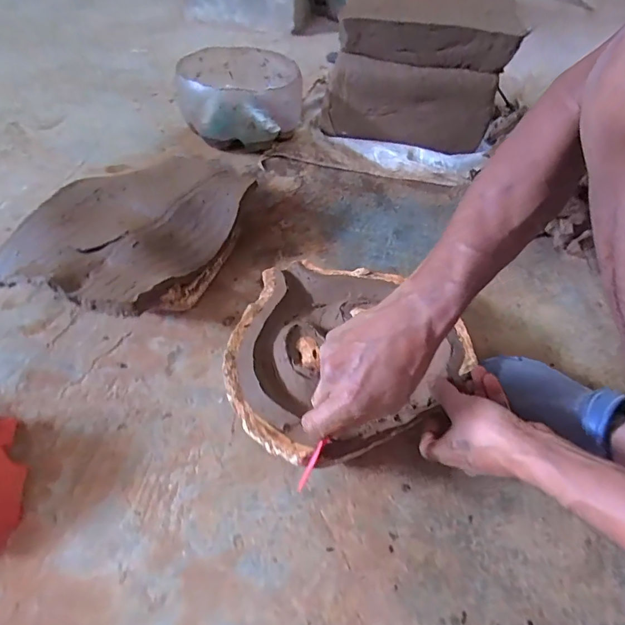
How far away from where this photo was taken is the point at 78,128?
0.899 metres

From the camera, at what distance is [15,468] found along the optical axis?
456 millimetres

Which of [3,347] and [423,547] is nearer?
[423,547]

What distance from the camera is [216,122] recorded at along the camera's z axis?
814mm

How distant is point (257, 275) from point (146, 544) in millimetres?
366

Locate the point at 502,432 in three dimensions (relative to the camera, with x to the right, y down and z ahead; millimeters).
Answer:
(159, 100, 367)

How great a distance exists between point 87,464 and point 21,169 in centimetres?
58.4

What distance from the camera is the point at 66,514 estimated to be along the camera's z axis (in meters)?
0.445

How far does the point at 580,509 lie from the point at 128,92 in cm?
113.7

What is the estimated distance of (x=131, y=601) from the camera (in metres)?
0.397

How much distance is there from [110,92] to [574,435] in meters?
1.128

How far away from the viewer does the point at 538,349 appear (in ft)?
1.962

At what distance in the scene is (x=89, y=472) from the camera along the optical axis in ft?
1.544

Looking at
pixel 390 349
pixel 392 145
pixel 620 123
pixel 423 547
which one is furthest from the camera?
pixel 392 145

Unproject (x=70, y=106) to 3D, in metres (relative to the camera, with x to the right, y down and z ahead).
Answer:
(-0.524, -0.448, 0.967)

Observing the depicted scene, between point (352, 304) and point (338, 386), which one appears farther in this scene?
point (352, 304)

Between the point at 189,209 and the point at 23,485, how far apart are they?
1.276 ft

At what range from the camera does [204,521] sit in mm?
441

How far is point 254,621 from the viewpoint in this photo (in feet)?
1.278

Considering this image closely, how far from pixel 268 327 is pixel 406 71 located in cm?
56.8

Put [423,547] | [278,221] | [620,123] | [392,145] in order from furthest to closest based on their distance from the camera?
[392,145] → [278,221] → [423,547] → [620,123]

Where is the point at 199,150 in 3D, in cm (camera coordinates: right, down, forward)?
(-22.1, -32.0, 86.9)

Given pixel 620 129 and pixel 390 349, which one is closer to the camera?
pixel 620 129
